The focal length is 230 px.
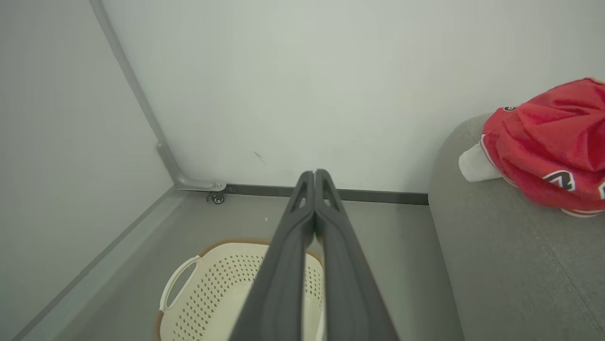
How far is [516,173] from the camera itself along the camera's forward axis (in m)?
0.253

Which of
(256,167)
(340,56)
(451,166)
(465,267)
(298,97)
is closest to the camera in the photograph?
(465,267)

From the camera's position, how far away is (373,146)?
0.634 m

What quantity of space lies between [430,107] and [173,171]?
32.34 inches

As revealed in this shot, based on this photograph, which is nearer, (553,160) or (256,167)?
(553,160)

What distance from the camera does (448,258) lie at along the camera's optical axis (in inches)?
16.58

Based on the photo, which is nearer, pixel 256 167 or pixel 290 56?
pixel 290 56

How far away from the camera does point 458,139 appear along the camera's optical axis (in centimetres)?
45.7

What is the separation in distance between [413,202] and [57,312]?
976 mm

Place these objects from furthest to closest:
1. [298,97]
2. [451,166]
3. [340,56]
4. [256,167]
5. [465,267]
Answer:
[256,167], [298,97], [340,56], [451,166], [465,267]

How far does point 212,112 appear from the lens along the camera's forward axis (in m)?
0.701

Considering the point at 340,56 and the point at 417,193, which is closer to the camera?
the point at 340,56

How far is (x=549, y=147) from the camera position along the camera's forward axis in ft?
0.735

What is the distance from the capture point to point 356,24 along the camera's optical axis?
1.583 ft

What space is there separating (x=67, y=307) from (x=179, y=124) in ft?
1.862

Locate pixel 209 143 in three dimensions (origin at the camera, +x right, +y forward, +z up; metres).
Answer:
(-0.305, 0.777, 0.084)

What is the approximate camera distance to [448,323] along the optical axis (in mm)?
447

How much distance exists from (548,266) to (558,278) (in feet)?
0.047

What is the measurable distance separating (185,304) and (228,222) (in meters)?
0.330

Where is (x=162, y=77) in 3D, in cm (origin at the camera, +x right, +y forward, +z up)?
(-40.5, 67.3, 26.7)

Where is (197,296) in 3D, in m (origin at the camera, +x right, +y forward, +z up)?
(-0.217, 0.484, -0.267)

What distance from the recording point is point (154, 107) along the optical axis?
2.437ft

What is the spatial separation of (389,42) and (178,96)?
1.946ft
